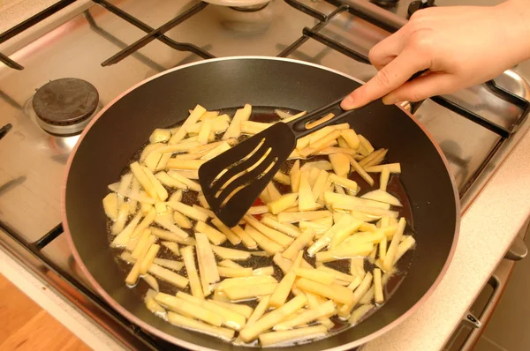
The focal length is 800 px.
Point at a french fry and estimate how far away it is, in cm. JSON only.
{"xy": [272, 318], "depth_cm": 59.0}
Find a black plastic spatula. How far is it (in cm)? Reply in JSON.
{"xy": [255, 163], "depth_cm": 64.4}
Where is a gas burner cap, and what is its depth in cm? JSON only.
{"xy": [65, 105], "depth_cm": 69.2}
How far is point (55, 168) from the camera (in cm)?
67.7
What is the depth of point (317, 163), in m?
0.712
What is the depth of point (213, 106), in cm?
74.6
